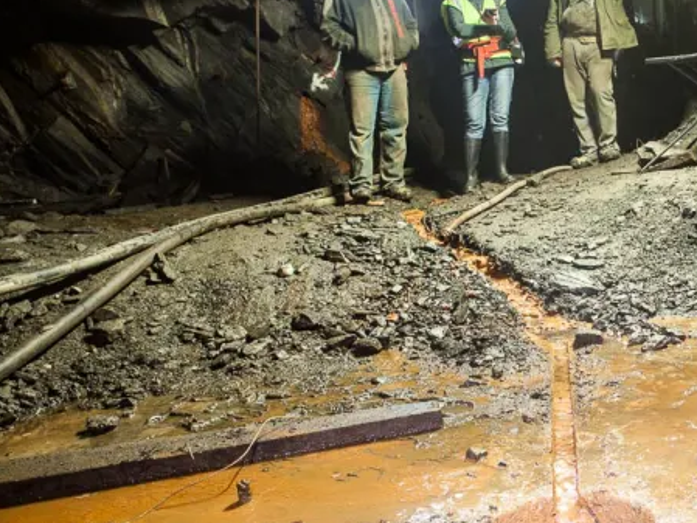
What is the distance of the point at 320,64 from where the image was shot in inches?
383

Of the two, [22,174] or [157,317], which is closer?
[157,317]

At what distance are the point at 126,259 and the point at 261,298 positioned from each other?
1189 mm

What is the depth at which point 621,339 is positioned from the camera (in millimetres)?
4000

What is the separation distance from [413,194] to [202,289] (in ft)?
12.5

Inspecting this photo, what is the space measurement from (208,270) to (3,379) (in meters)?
1.61

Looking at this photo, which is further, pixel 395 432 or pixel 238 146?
pixel 238 146

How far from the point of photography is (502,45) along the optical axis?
7.57m

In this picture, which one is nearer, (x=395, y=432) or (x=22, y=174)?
(x=395, y=432)

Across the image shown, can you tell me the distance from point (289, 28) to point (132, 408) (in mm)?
7186

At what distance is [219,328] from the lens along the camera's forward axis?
4685mm

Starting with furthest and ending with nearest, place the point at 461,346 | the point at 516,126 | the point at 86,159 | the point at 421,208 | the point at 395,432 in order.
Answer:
the point at 516,126, the point at 86,159, the point at 421,208, the point at 461,346, the point at 395,432

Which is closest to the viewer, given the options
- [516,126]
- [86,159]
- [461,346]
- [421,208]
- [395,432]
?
[395,432]

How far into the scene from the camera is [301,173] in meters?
9.13

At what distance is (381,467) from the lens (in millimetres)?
2741

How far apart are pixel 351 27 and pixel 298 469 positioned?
5.60 meters

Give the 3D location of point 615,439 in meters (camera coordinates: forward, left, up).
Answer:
(2.67, -1.15, -0.77)

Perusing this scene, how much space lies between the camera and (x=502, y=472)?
8.30 ft

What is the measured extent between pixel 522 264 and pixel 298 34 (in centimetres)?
621

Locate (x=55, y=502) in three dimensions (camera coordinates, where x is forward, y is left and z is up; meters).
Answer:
(2.83, 1.22, -1.01)

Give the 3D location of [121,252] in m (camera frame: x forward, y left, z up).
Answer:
(5.25, 1.75, 0.07)

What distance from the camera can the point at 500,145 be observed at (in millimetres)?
7831

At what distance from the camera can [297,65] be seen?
962 cm
